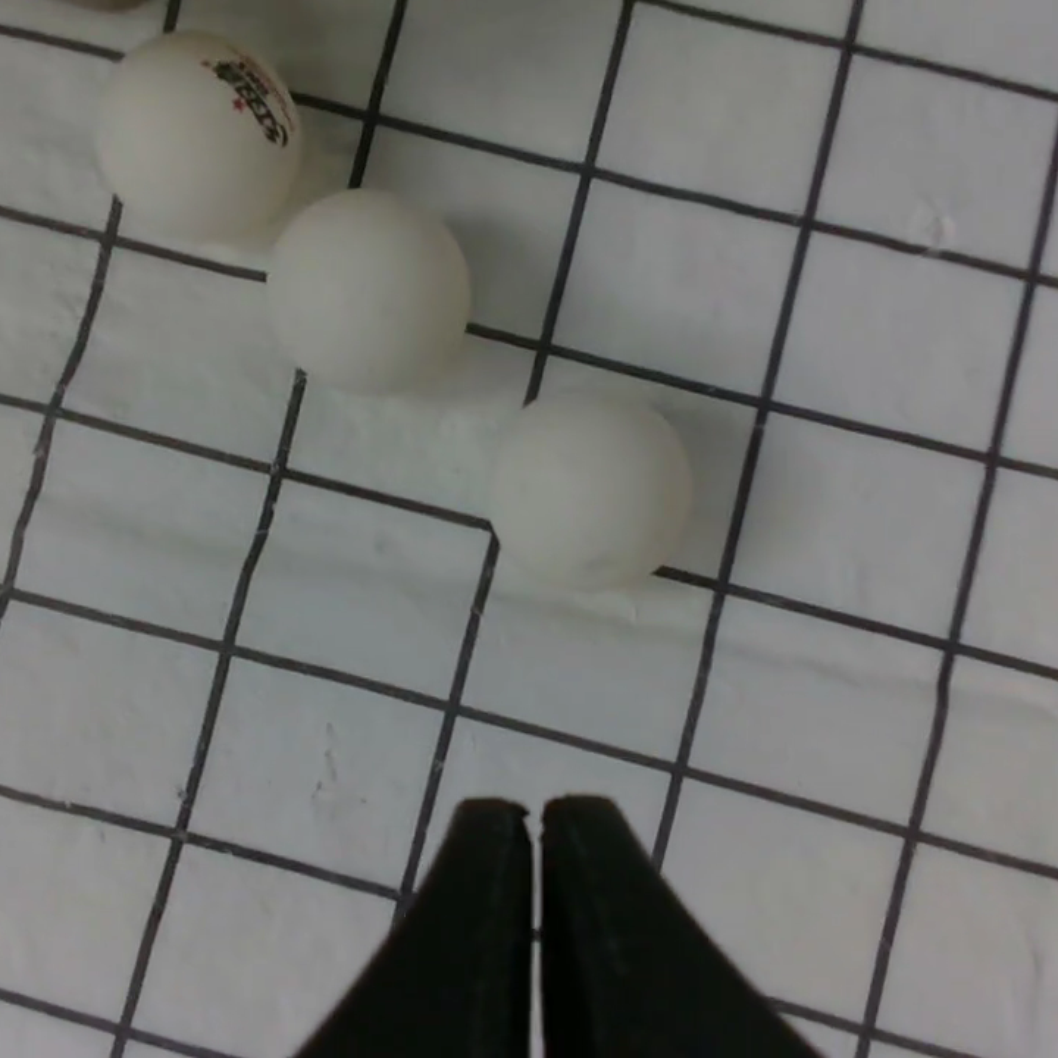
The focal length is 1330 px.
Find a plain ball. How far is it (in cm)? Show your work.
Location: (591, 475)
Edge pixels: (493, 476), (690, 510)
Apparent size = √((690 − 493)² + (510 − 476)²) = 200 px
Real size ≈ 3.9 cm
Distance from the camera = focal length × real size ÷ apparent size = 1330 × 3.9 ÷ 200 = 25.9 cm
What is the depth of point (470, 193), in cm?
29.2
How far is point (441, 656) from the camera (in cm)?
27.9
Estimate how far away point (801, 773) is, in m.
0.274
